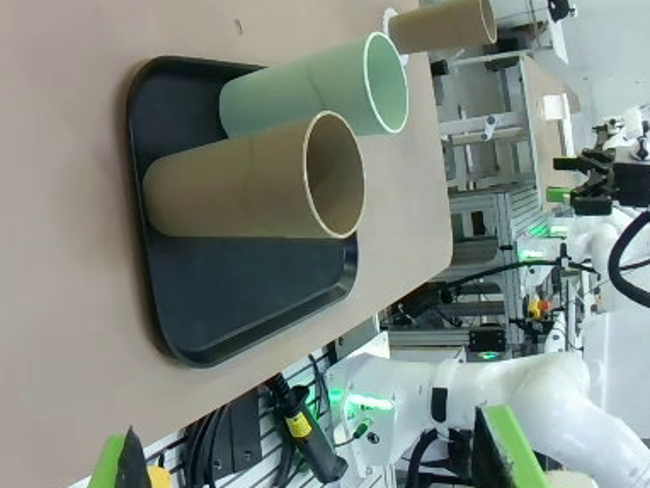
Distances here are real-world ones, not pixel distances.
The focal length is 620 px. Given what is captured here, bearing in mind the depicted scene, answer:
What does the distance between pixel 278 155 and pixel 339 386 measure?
676mm

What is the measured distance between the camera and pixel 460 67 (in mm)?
4081

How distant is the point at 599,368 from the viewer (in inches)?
92.88

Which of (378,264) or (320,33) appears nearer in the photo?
(320,33)

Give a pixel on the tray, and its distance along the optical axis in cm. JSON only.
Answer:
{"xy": [242, 298], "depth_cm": 57.4}

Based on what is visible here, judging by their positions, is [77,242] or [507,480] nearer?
[507,480]

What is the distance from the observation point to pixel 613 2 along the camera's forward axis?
4.328 metres

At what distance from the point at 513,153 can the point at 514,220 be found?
1599 mm

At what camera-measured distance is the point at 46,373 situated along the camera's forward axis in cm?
38.4

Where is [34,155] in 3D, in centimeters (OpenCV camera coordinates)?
(-19.7, -5.8, 38.4)

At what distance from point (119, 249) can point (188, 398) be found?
0.470 ft

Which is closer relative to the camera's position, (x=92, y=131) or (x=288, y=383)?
(x=92, y=131)

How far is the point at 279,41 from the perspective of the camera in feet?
2.153

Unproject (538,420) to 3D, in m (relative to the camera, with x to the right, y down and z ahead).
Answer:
(0.301, 0.251, 0.812)

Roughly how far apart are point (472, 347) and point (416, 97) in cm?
171.2

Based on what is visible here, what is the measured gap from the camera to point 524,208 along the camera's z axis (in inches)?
102.76

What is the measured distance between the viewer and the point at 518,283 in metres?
2.307

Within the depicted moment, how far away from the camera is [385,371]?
3.352 ft
